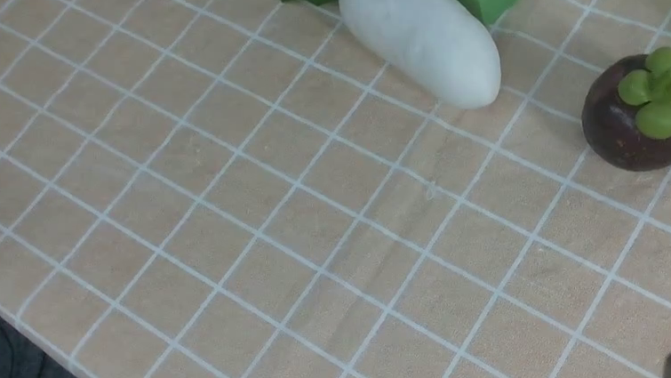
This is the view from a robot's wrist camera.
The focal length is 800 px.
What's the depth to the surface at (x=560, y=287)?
Estimated at 43.0 cm.
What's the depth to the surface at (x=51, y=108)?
Estimated at 58.2 cm.
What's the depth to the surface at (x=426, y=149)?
Estimated at 49.3 cm.
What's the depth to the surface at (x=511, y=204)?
Estimated at 46.2 cm.
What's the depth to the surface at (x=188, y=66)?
Estimated at 57.1 cm.
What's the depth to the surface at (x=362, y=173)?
Estimated at 49.7 cm.
